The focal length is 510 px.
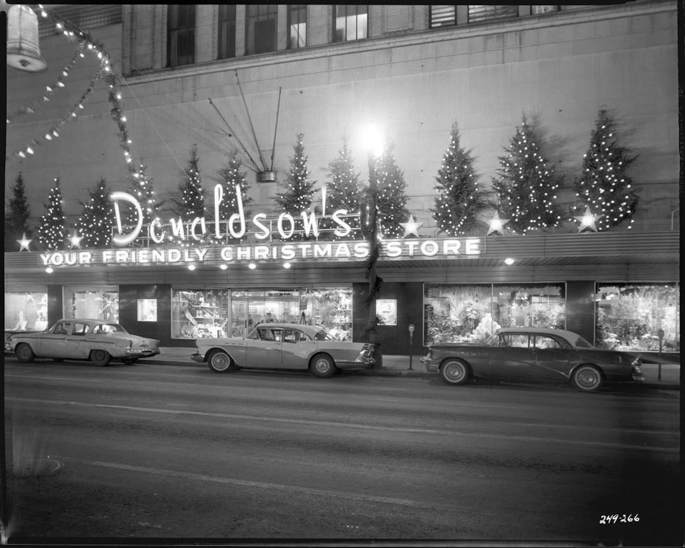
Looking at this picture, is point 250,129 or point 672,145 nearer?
point 672,145

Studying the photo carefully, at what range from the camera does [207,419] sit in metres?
8.64

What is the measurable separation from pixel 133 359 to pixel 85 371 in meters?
2.20

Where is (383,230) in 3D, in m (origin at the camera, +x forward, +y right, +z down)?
(20.23, 1.62, -1.71)

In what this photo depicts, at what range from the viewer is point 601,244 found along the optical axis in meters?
15.7

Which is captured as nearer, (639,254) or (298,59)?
(639,254)

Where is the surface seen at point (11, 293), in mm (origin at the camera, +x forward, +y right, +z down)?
(26031, -16795, 1002)

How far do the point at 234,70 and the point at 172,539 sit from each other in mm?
24583

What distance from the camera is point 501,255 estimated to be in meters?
16.5

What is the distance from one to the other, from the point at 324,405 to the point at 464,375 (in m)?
4.54

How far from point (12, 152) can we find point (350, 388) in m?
23.0

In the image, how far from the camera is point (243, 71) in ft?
81.1

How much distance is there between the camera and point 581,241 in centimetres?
1585

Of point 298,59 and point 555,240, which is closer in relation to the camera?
point 555,240

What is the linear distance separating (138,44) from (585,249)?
24227mm

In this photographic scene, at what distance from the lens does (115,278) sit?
23.9 meters

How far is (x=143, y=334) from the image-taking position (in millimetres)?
23453

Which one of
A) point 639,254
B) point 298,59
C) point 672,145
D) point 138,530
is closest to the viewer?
point 138,530

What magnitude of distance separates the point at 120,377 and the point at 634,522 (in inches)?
490

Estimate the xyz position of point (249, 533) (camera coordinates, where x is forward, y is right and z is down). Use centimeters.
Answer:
(438, -80, 222)

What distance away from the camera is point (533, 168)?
1897 cm

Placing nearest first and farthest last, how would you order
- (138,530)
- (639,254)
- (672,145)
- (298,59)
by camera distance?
1. (138,530)
2. (639,254)
3. (672,145)
4. (298,59)

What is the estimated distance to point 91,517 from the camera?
4.71m
